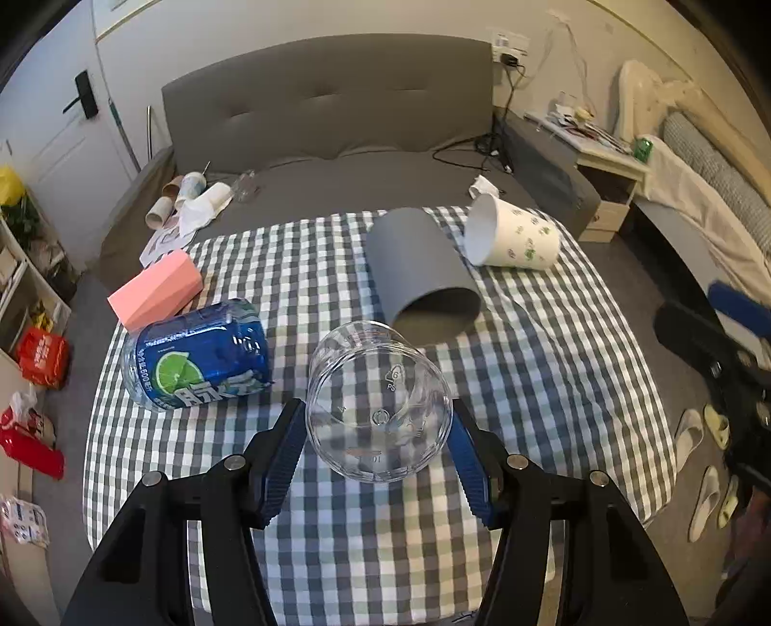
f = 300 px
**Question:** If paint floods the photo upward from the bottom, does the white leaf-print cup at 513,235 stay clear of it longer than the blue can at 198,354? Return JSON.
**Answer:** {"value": "yes"}

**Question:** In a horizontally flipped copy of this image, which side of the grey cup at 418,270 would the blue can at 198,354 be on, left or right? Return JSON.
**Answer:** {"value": "right"}

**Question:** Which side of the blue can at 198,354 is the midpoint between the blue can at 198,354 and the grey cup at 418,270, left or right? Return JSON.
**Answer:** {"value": "right"}

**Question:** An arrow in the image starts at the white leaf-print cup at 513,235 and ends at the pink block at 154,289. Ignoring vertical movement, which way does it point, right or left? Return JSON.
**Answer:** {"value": "left"}

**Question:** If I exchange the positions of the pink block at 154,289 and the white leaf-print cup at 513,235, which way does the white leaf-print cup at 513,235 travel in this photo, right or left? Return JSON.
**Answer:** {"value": "left"}

